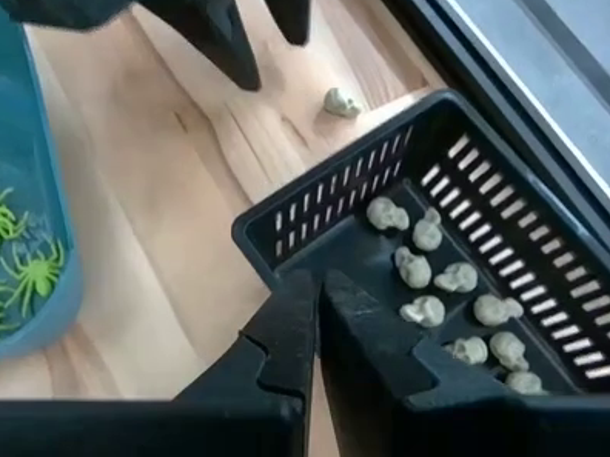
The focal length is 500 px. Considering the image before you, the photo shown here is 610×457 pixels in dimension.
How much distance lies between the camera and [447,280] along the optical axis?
22.5 cm

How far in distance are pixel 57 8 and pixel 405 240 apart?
6.66 inches

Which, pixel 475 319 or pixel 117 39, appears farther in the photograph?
pixel 117 39

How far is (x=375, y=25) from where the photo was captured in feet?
0.934

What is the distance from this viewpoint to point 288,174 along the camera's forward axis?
245mm

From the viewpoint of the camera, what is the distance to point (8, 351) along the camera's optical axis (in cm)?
15.3

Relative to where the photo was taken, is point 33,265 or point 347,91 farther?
point 347,91

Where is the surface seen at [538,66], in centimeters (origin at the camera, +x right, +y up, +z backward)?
(58.6, 40.8, -127.5)

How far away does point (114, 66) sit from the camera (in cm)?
25.0

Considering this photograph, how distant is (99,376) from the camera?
20.0 cm

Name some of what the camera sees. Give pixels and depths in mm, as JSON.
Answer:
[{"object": "black basket", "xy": [487, 286], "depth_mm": 234}]

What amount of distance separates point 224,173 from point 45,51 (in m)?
0.114

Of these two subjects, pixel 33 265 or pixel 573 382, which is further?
pixel 573 382

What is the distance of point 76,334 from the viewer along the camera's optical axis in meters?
0.204

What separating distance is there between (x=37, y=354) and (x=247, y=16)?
20.1 centimetres

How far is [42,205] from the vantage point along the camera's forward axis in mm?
213

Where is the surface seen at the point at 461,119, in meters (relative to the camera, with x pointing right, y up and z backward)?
(0.065, 0.046, -0.210)

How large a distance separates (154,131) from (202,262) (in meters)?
0.071
